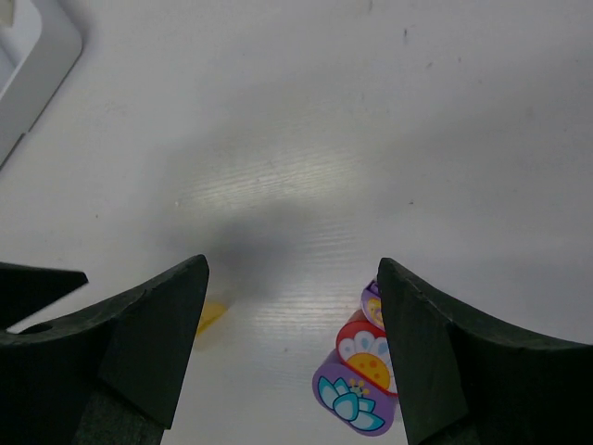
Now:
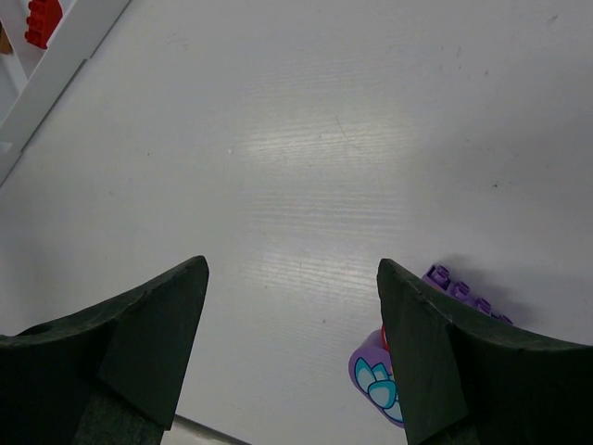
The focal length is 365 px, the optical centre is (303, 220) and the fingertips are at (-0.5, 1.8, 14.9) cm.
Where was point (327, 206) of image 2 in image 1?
[272, 242]
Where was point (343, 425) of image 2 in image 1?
out of view
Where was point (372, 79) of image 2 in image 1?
[295, 125]
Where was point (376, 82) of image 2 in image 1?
[300, 127]
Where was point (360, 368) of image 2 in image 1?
[323, 386]
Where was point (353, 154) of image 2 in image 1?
[289, 192]
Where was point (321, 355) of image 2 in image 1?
[287, 383]
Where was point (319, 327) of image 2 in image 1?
[281, 357]
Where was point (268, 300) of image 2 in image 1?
[230, 339]
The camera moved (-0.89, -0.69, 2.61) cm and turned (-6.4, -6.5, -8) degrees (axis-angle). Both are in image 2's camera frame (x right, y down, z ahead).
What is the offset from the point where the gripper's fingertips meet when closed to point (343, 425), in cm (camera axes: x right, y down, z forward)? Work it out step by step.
Match in image 1: out of view, so can't triangulate
Estimated depth ≈ 29.5 cm
Right of the camera ≈ 3.2 cm
Down from the camera ≈ 16.8 cm
From the fingertips = (right, down, depth) - fingertips = (3.2, 16.8, 29.5) - (-0.5, 1.8, 14.9) = (3.7, 15.0, 14.6) cm
Is that point where the fingertips would close? no
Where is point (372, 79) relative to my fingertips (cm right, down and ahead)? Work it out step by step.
Match in image 1: (295, 125)
Lens distortion: small
Corrected for the turn = (295, 125) rotated by (6.4, 6.5, 8) degrees = (354, 82)
Shift in x = 354 - 372 = -18 px
Pixels from centre = 354 - 303 = 51 px
Depth = (focal length * move right - pixels from centre * move ahead) / shift = (365 * (-0.89) - 51 * 2.61) / (-18) = (-324.85 - 133.11) / (-18) = -457.96 / (-18) = 25.4 cm
Right of the camera = (x - centre x) * depth / focal length = (372 - 303) * 25.4 / 365 = 4.8 cm
Down from the camera = (y - centre y) * depth / focal length = (79 - 220) * 25.4 / 365 = -9.8 cm
From the fingertips = (right, down, depth) - fingertips = (4.8, -9.8, 25.4) - (-0.5, 1.8, 14.9) = (5.3, -11.6, 10.5) cm
Is that point where the fingertips would close? no
